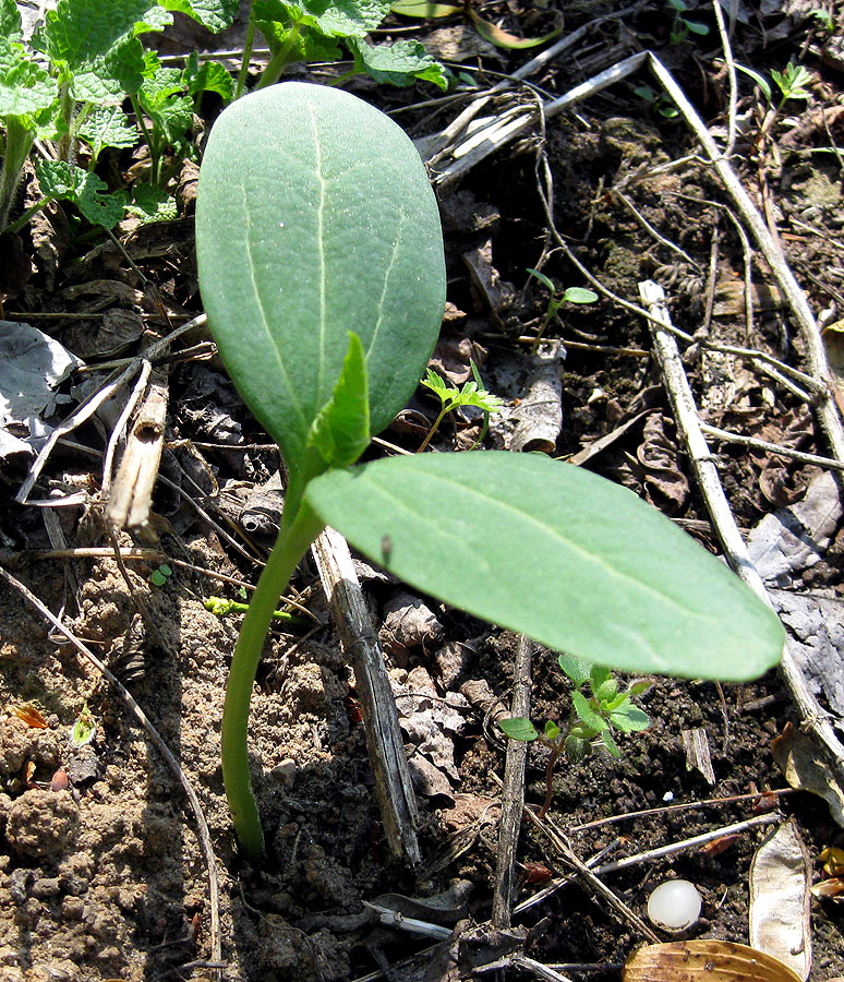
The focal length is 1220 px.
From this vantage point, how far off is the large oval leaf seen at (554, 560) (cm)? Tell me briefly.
The depth of the large oval leaf seen at (554, 560) is 13.2 centimeters.

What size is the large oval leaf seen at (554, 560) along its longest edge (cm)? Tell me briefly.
The longest measurement of the large oval leaf seen at (554, 560) is around 5.3 centimeters.

